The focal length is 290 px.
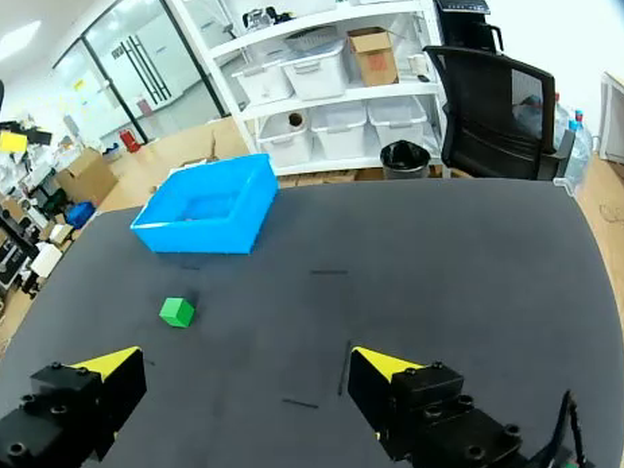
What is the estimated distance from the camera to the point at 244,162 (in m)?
0.477

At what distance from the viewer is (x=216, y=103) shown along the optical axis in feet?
10.494

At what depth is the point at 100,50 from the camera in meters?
2.574

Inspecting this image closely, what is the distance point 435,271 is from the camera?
30.9cm

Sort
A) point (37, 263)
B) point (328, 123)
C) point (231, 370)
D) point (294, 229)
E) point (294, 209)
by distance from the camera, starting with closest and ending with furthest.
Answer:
point (231, 370) < point (294, 229) < point (294, 209) < point (328, 123) < point (37, 263)

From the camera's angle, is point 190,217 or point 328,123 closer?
point 190,217

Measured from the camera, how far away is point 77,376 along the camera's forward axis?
0.177 ft

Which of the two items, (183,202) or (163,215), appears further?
(183,202)

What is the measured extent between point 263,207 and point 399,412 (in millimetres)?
402

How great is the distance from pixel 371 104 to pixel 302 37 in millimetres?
544

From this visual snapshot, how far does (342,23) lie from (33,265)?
316.6 centimetres

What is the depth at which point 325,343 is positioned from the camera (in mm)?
283

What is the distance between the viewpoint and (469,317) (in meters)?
0.258

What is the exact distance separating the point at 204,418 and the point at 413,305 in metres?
0.255

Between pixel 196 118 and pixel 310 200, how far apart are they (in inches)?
144.16

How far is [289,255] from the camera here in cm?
38.5

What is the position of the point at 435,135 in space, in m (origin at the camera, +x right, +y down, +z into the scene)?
(0.741, -0.571, 1.489)

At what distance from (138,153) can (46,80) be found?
8.417 ft

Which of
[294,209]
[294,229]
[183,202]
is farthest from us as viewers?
[183,202]

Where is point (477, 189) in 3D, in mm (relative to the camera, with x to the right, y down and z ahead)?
(258, -70, 383)

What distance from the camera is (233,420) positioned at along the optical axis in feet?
0.777

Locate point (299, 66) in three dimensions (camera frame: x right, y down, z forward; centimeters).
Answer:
(-2.3, -77.3, 116.0)

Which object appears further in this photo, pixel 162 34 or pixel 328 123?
pixel 162 34
